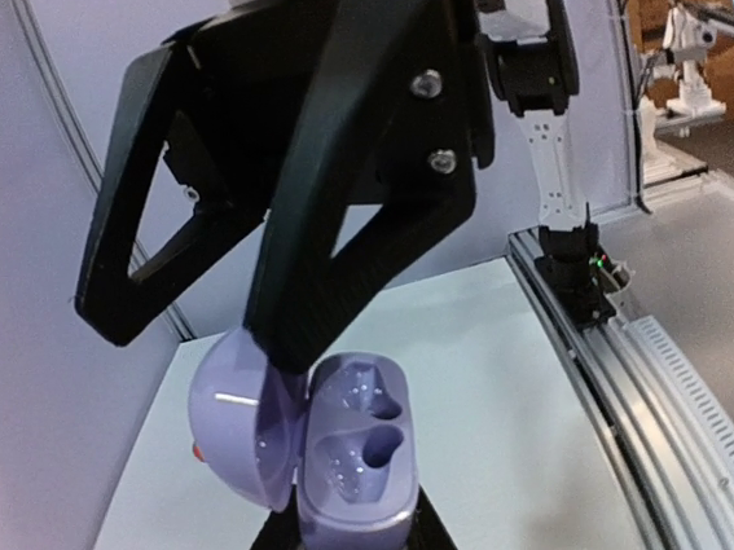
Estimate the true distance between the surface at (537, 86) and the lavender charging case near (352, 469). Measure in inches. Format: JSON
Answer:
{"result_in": 17.8}
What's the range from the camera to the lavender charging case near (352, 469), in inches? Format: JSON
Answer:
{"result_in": 2.7}
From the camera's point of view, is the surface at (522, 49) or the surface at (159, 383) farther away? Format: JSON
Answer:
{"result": "surface at (159, 383)"}
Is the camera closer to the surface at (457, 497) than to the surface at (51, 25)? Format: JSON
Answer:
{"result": true}
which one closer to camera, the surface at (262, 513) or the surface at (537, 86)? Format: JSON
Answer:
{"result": "surface at (537, 86)"}
